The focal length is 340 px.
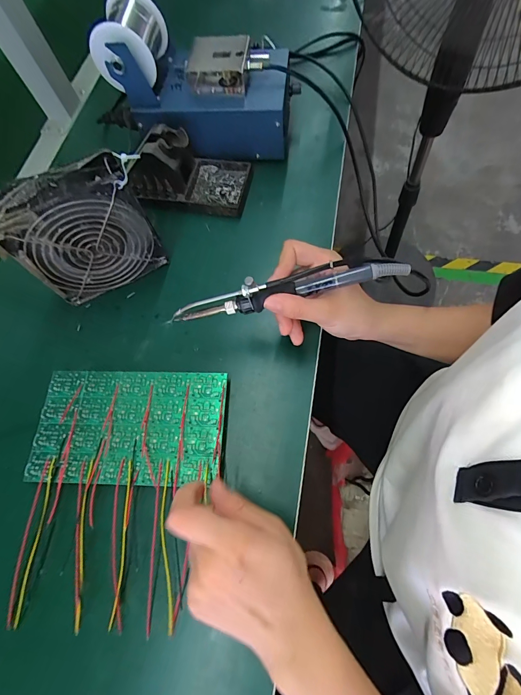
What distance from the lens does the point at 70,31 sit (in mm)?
906

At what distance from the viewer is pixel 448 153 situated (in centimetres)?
133.6

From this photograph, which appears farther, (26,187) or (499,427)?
(26,187)

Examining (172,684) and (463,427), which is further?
(172,684)

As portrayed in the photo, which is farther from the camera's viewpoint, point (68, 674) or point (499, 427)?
point (68, 674)

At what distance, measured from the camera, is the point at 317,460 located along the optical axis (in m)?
0.997

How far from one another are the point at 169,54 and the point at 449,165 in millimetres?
1322

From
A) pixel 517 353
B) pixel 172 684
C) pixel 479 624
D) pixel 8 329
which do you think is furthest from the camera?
pixel 8 329

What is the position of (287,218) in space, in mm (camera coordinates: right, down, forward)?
(34, -164, 435)

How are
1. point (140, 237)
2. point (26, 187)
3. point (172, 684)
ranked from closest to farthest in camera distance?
1. point (172, 684)
2. point (26, 187)
3. point (140, 237)

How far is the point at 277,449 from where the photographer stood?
30.6 cm

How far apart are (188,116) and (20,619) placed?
511mm

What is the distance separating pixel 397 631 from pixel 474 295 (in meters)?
1.143

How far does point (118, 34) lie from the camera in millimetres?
346

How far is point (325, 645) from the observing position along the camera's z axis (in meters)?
0.218

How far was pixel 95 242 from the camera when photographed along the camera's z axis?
333 millimetres

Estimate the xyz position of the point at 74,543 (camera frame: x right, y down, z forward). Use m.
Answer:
(-0.153, 0.162, 0.287)

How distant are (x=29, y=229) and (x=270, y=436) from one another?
273 millimetres

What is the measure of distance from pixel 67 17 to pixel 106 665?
1289mm

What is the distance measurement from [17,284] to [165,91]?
0.283 meters

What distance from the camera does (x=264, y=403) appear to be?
0.326 meters

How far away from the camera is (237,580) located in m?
0.213

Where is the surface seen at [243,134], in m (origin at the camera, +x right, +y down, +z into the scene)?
(-0.020, -0.254, 0.413)
